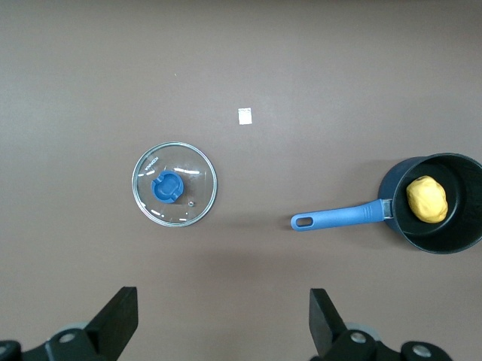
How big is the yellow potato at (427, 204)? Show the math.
Physical size: about 8.3 cm
Edges: (422, 176), (431, 222)
Apparent size = sqrt((431 - 422)^2 + (222 - 176)^2) = 47 px
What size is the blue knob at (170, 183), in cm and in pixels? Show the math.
Physical size: about 5.9 cm
Edges: (156, 198), (178, 176)
Apparent size = sqrt((178 - 156)^2 + (198 - 176)^2) = 31 px
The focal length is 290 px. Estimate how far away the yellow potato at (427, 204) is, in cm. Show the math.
Depth = focal length * physical size / apparent size = 290 * 8.3 / 47 = 51.2 cm
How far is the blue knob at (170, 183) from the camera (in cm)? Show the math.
Depth = focal length * physical size / apparent size = 290 * 5.9 / 31 = 55.2 cm
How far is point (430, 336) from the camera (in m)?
0.57
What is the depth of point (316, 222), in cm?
46.1
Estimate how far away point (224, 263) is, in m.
0.59
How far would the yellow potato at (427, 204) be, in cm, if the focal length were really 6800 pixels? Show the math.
Depth = focal length * physical size / apparent size = 6800 * 8.3 / 47 = 1200.9 cm
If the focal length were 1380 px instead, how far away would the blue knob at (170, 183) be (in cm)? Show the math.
Depth = focal length * physical size / apparent size = 1380 * 5.9 / 31 = 262.6 cm
